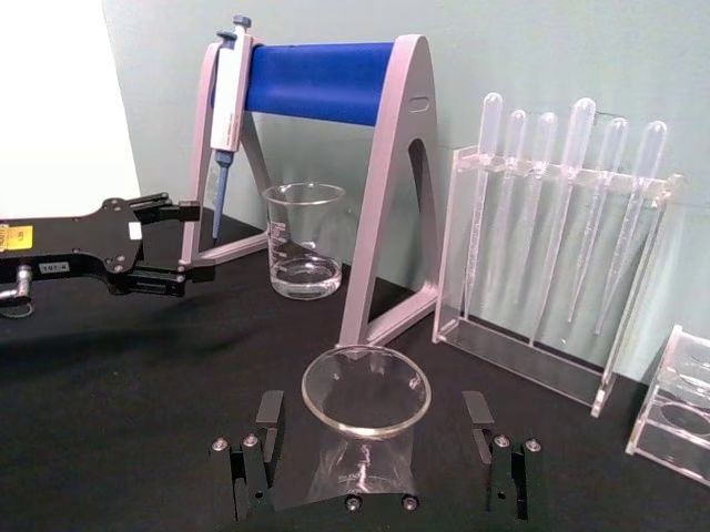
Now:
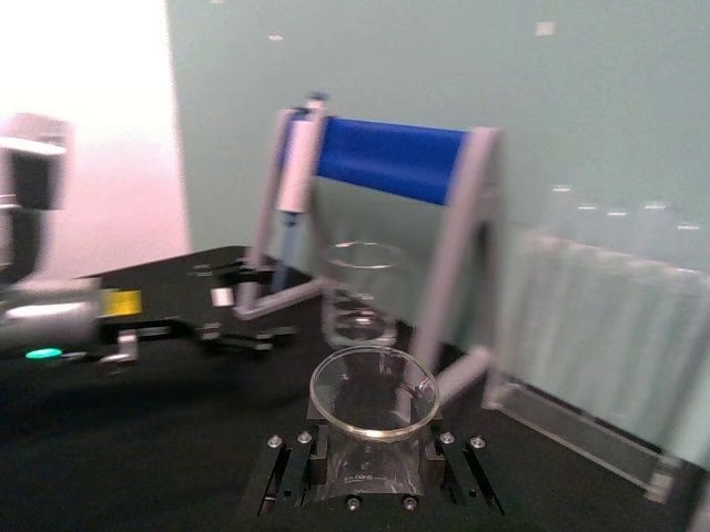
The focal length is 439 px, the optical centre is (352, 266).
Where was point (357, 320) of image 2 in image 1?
[303, 266]
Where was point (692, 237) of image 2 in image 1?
[624, 138]
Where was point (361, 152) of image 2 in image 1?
[291, 79]
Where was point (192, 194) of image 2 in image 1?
[138, 155]
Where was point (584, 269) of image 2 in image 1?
[524, 190]
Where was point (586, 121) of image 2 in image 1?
[521, 30]
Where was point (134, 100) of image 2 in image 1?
[64, 51]
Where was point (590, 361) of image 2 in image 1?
[535, 287]
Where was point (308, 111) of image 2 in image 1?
[232, 37]
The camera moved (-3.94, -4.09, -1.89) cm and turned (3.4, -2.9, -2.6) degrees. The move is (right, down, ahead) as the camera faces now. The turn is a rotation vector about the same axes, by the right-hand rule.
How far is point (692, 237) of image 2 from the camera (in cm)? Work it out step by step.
Same point in image 1: (624, 138)
Lens distortion: small
Corrected for the turn = (624, 138) rotated by (-3.4, 2.9, 2.6) degrees = (657, 175)
Shift in y = 175 - 237 = -62 px
Pixels from centre = 175 - 266 = -91 px
Depth = (focal length * move down - pixels from centre * move ahead) / shift = (439 * (-4.09) - (-91) * (-1.89)) / (-62) = (-1795.51 - 171.99) / (-62) = -1967.5 / (-62) = 31.7 cm
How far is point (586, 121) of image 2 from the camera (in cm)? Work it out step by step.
Same point in image 1: (521, 30)
Lens distortion: small
Corrected for the turn = (521, 30) rotated by (-3.4, 2.9, 2.6) degrees = (552, 66)
Shift in y = 66 - 121 = -55 px
Pixels from centre = 66 - 266 = -200 px
Depth = (focal length * move down - pixels from centre * move ahead) / shift = (439 * (-4.09) - (-200) * (-1.89)) / (-55) = (-1795.51 - 378) / (-55) = -2173.51 / (-55) = 39.5 cm
